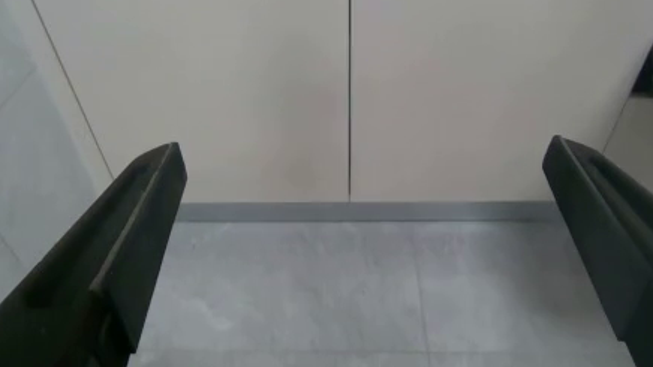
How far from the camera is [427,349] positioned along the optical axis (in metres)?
0.799

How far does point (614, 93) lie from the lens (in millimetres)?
699

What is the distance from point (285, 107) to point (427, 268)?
416mm

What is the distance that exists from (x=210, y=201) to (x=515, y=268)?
0.573 meters

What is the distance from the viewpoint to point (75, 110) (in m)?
0.720

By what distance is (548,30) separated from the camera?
628 millimetres

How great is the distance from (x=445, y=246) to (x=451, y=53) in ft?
1.383

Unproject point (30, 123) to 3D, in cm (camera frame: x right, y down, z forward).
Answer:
(-39.8, -8.1, 65.1)

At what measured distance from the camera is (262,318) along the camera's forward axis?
33.49 inches

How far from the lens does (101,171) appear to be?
813mm

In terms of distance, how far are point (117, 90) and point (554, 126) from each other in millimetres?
656

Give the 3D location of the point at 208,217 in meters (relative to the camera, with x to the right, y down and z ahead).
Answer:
(-0.240, 0.069, 0.992)

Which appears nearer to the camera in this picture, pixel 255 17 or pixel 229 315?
pixel 255 17

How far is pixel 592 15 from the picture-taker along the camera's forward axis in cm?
61.2

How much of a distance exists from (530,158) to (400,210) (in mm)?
278

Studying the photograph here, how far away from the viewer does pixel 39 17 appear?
61.4 cm

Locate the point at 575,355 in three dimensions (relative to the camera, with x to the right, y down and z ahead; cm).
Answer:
(40.3, 27.9, 78.2)

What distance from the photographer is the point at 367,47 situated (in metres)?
0.649

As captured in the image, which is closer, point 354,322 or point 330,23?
point 330,23

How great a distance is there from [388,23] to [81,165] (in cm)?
53.6
